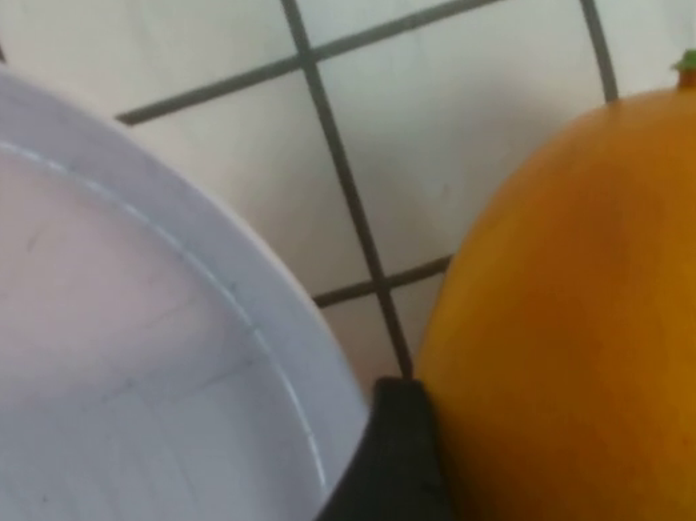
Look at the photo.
Is the separation between pixel 3,215 and the camera under 21 centimetres? (Y/N) -> Y
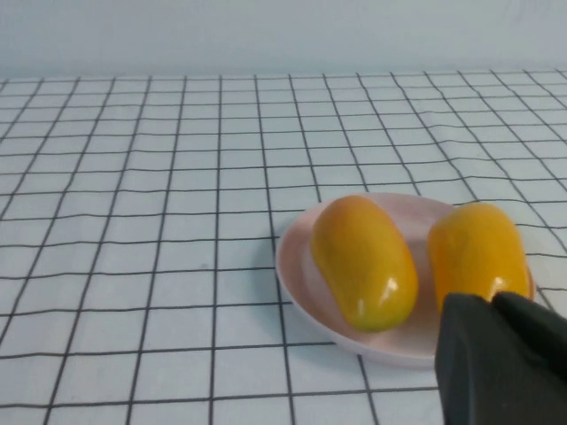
Is the separation between pixel 298,407 and the camera under 69 centimetres? (Y/N) -> Y
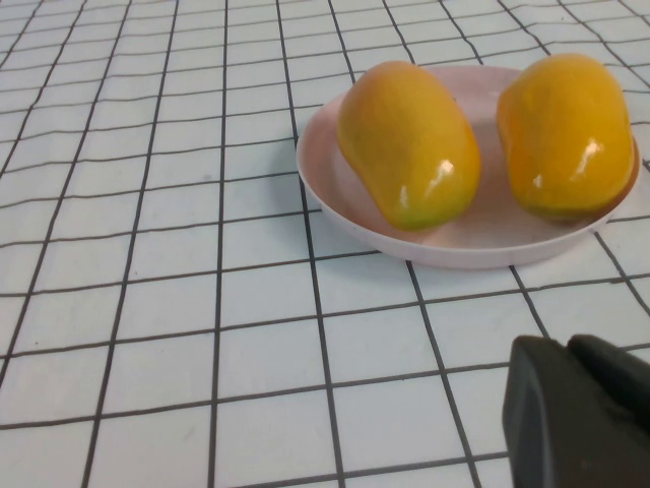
Is the separation between pixel 246,234 and the camera under 19 centimetres? (Y/N) -> N
